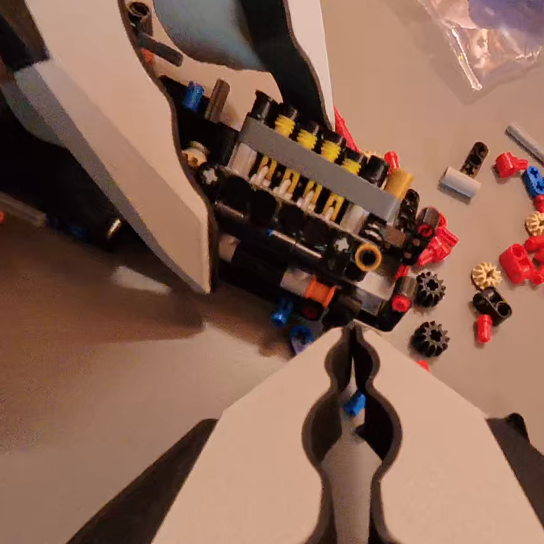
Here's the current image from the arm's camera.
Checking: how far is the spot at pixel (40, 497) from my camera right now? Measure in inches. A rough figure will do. 5 inches
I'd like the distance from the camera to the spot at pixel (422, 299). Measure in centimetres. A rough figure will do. 17 centimetres
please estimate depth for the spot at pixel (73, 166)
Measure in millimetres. 163 millimetres
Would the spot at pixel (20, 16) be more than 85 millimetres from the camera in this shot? yes
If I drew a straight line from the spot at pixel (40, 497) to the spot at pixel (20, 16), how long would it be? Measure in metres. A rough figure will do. 0.11 metres
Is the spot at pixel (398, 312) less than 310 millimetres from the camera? yes
